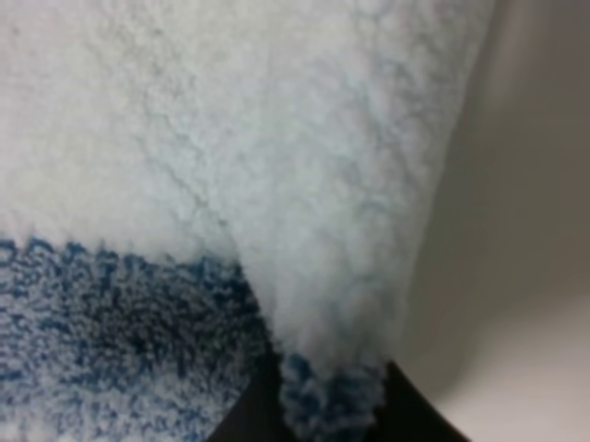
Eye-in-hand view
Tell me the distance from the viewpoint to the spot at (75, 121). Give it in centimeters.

12.2 cm

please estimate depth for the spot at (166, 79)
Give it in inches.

4.6 in

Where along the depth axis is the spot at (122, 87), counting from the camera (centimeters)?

11.9 cm

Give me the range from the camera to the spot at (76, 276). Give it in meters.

0.124 m

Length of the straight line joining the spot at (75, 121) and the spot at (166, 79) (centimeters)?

2.2 cm

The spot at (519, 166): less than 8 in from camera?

yep

